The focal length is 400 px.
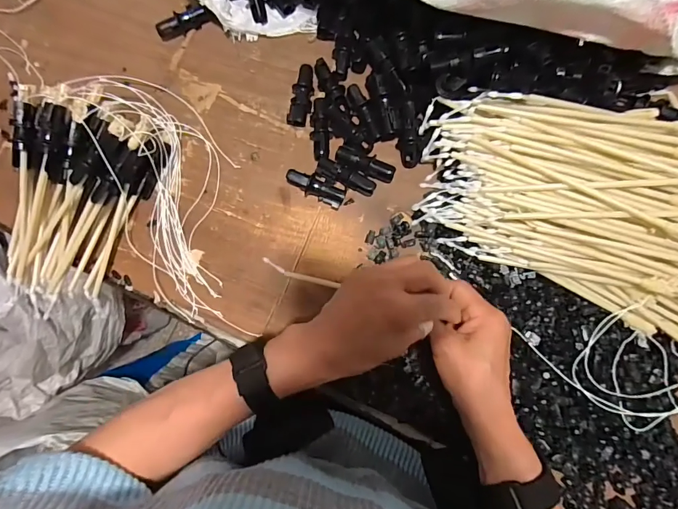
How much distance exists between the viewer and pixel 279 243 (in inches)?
17.20

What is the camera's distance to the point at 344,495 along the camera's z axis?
0.253m

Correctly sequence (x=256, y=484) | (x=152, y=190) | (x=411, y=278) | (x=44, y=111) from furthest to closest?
(x=152, y=190), (x=44, y=111), (x=411, y=278), (x=256, y=484)

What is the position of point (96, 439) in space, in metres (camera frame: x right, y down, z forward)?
(-0.173, 0.132, 0.280)

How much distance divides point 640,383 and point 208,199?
0.470 metres

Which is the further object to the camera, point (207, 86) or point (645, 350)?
point (207, 86)

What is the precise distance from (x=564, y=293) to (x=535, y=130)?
0.162 m

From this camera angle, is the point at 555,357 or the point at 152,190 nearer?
the point at 555,357

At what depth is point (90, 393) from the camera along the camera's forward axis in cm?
67.8

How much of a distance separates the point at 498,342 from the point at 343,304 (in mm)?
126

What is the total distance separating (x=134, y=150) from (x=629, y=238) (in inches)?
18.61

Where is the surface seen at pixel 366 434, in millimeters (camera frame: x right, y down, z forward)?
(25, 171, 387)

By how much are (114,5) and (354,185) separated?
37.6 centimetres

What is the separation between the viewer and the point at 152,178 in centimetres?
43.3

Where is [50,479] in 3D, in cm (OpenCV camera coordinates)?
(-18.1, 14.1, 24.5)

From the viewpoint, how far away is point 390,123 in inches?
16.24

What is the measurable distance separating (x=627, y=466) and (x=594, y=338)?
0.119 m

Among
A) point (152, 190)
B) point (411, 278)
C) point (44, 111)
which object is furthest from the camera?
point (152, 190)

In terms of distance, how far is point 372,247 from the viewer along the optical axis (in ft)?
1.421

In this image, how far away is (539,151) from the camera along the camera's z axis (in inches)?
14.92

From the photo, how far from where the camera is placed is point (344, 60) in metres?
0.447

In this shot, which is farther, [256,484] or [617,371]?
[617,371]

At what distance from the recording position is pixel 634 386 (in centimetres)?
39.2
